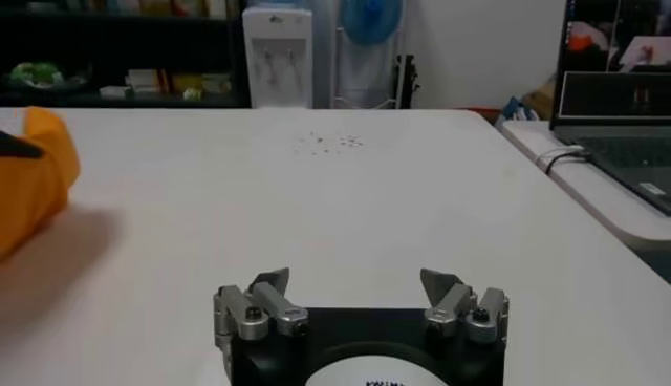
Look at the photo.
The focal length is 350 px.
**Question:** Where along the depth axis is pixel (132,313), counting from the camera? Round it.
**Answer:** Roughly 29cm from the viewpoint.

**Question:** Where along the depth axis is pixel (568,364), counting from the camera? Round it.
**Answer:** Roughly 27cm from the viewpoint.

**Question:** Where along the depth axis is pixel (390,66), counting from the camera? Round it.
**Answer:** Roughly 192cm from the viewpoint.

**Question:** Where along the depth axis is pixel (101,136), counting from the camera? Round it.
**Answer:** Roughly 58cm from the viewpoint.

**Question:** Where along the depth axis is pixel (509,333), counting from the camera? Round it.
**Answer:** Roughly 29cm from the viewpoint.

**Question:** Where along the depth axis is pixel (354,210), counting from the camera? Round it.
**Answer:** Roughly 43cm from the viewpoint.

